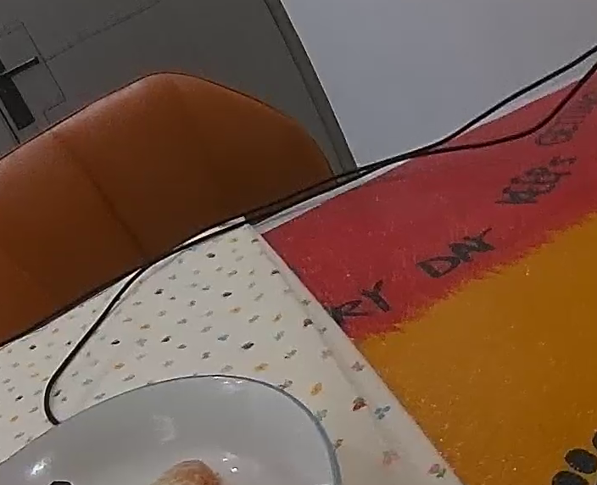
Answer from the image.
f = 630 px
What's nearer the camera in this picture, the white plate at (291,432) or the surface at (252,215)?
Answer: the white plate at (291,432)
Determine the distance from the surface at (249,481) to the surface at (274,454). Report lengths in centimetres. No need to be exact. Say it as you would aloud.
Answer: two centimetres
Can you estimate how far the surface at (426,259) is from the white plate at (291,432) in centimetres? No need to be exact. Say it as you would aloud.
Answer: nineteen centimetres
Estimate depth: the surface at (426,259). Report lengths in centimetres. No need to be exact. Say it as you would aloud.
Answer: thirty-nine centimetres
